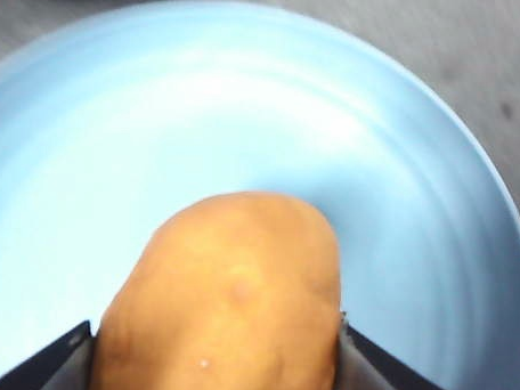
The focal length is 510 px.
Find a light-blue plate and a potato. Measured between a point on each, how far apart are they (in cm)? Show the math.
Light-blue plate: at (24, 208), depth ~ 17.7 cm
Potato: at (214, 367), depth ~ 9.6 cm
Difference in the image plane ~ 7.3 cm
Depth difference = 17.7 - 9.6 = 8.1 cm
Total distance = sqrt(difference in the image plane**2 + depth difference**2) = sqrt(7.3**2 + 8.1**2) = 10.9 cm
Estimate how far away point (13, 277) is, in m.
0.17
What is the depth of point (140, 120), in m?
0.18
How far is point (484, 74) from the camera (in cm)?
18.8
